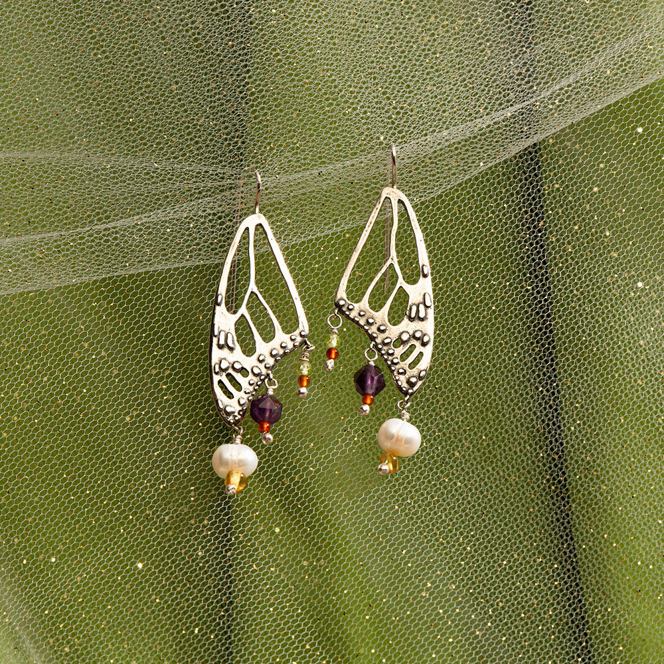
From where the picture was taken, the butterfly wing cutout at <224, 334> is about 20.8 cm away.
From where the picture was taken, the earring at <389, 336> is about 21.2 cm away.
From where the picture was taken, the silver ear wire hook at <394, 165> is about 21.1 cm away.
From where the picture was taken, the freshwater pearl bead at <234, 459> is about 20.7 cm away.
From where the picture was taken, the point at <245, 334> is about 21.6 cm away.
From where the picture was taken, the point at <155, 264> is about 21.4 cm away.
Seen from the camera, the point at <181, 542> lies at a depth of 21.4 cm.
